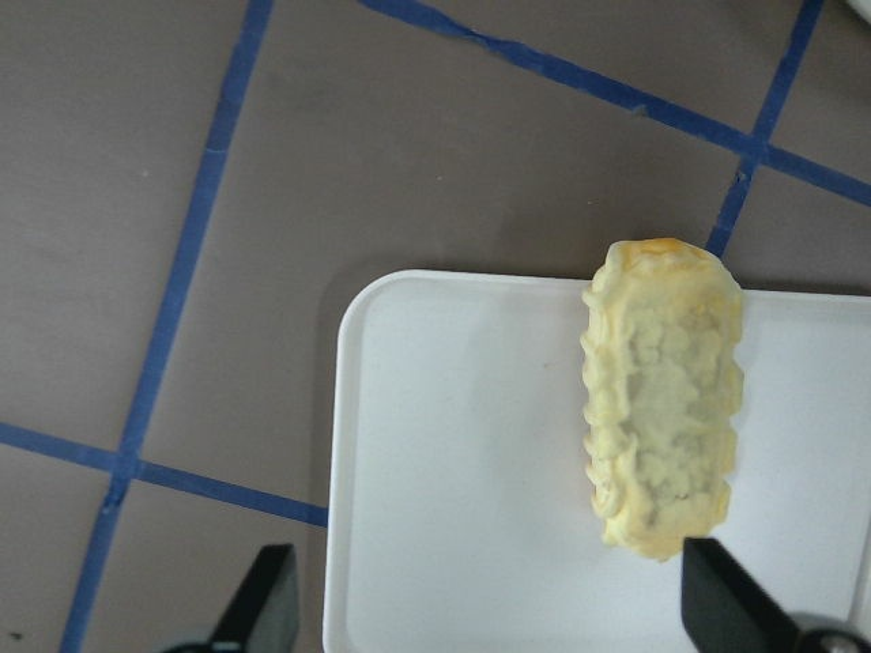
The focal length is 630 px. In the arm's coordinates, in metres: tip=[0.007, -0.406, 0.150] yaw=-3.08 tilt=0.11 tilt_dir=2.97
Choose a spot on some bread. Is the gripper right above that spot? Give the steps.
Bread: at (663, 380)
Going straight down, the gripper lands at: (431, 406)
Gap right in the image ~ 0.096 m
Gap up in the image ~ 0.017 m
Image right, in the arm's axes = (cos(yaw), sin(yaw)) = (cos(-3.08), sin(-3.08)) = (-0.998, -0.062)
Image up, in the arm's axes = (-sin(yaw), cos(yaw)) = (0.062, -0.998)
Move = gap right * image right + gap up * image up = 0.096 * (-0.998, -0.062) + 0.017 * (0.062, -0.998) = (-0.095, -0.023) m
Goal = tip + move = (0.007, -0.406) + (-0.095, -0.023) = (-0.088, -0.429) m
Length of the move = sqrt((-0.095)**2 + (-0.023)**2) = 0.098 m
Lined up (within 0.02 m)? 0.098 >= 0.02, so no
